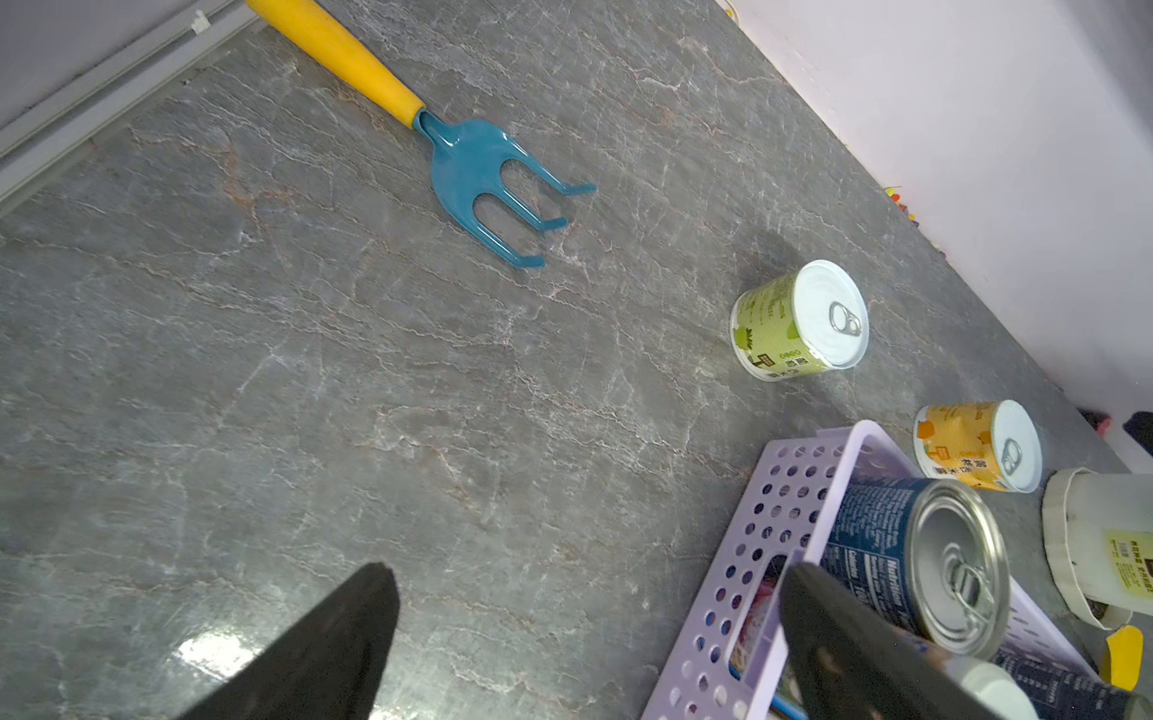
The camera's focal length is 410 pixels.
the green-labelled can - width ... 68 mm.
